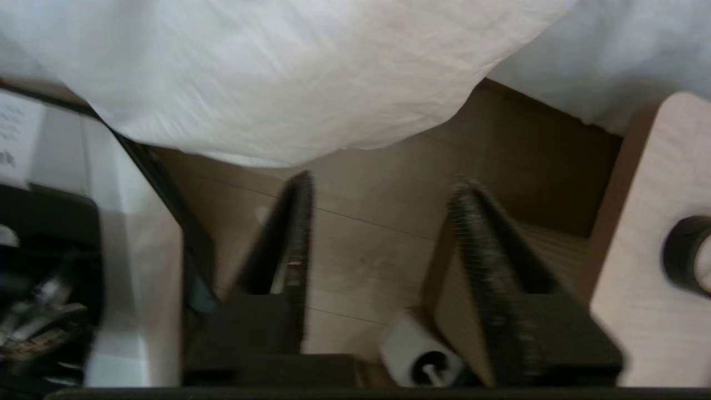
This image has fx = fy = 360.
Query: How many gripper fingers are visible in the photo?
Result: Two fingers.
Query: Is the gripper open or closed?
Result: The gripper is open.
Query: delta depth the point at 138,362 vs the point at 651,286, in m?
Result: Around 0.20 m.
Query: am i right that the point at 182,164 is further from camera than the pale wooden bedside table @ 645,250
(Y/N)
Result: Y.
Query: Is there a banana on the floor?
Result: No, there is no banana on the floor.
